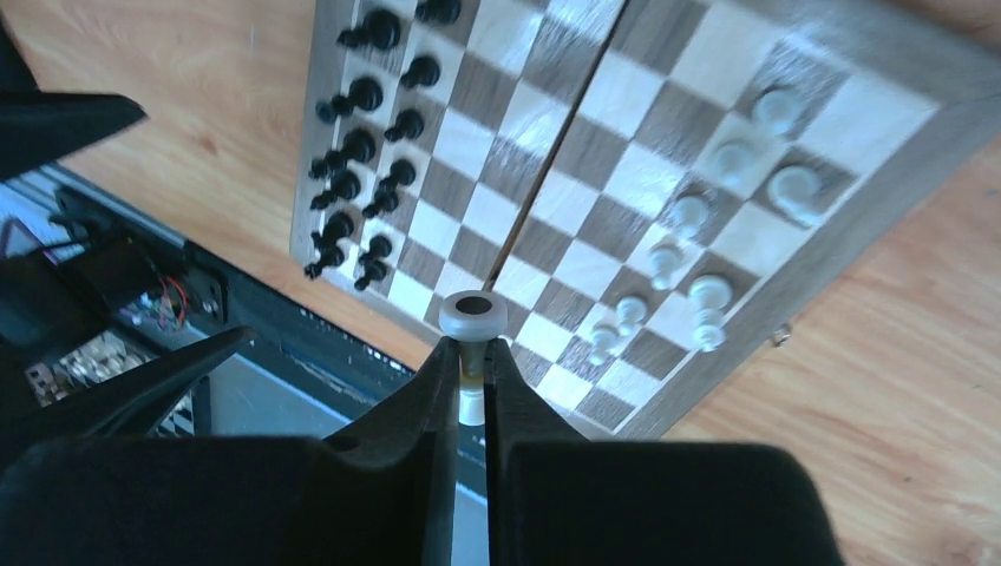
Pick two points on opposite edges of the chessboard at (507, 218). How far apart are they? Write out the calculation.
Actual size ≈ 34.0 cm
Endpoints: (295, 218), (898, 218)
Size in the image = 898 - 295 = 603 px
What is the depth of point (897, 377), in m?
0.276
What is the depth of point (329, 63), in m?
0.274
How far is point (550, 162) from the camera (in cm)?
25.5
